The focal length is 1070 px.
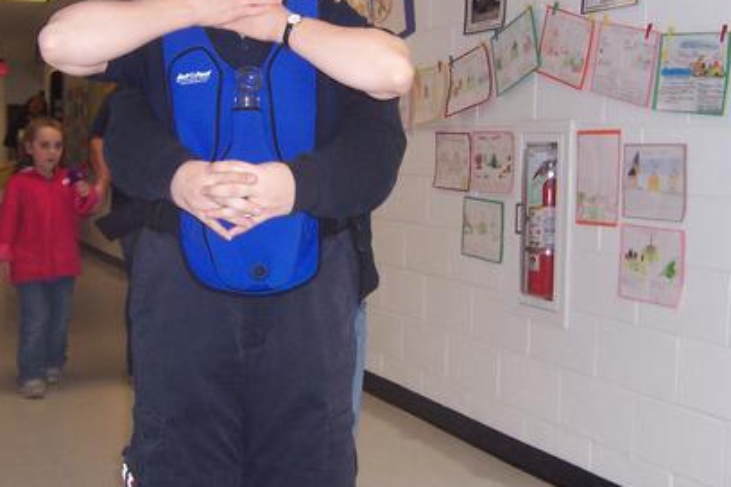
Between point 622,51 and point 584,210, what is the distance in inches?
20.9

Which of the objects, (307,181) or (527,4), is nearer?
(307,181)

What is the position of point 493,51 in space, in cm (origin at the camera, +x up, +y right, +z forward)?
(72, 48, 399)

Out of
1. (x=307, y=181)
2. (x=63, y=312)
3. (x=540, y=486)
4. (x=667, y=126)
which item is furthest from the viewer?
(x=63, y=312)

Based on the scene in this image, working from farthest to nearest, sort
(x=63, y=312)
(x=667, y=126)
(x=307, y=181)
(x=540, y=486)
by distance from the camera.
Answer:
(x=63, y=312) > (x=540, y=486) > (x=667, y=126) > (x=307, y=181)

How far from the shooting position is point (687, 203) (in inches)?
120

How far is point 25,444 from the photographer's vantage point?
408 cm

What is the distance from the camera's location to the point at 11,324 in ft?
22.5

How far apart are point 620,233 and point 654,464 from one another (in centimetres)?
70

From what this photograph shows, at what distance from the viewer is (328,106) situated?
1326mm

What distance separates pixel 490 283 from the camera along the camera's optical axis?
403 cm

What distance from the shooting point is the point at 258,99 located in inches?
50.1

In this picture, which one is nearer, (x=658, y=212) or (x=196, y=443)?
(x=196, y=443)

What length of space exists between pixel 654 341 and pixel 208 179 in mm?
2242

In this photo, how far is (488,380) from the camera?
159 inches

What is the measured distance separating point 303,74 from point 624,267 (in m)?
2.20

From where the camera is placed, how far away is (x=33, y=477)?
370 cm

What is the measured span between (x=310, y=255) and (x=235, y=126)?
0.18 m

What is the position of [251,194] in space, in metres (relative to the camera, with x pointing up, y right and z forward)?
(0.06, -0.13, 1.22)

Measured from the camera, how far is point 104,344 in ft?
20.4

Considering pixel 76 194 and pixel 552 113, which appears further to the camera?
pixel 76 194

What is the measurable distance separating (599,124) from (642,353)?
0.73 metres

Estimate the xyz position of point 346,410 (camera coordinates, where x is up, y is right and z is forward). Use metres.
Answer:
(-0.21, -0.02, 1.35)
